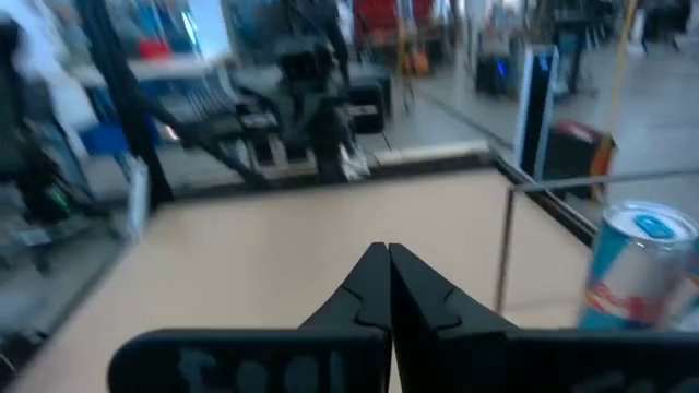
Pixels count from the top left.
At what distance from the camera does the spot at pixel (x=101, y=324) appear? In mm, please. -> It's 439 mm away.
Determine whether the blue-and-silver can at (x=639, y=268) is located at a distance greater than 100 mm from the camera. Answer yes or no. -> Yes.
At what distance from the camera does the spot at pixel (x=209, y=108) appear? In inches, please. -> The spot at pixel (x=209, y=108) sits about 42.2 in away.
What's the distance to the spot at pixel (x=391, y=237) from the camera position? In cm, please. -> Roughly 57.3 cm.
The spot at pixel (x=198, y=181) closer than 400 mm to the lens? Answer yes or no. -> No.
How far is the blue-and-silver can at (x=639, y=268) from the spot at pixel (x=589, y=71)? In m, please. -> 5.056 m or so.
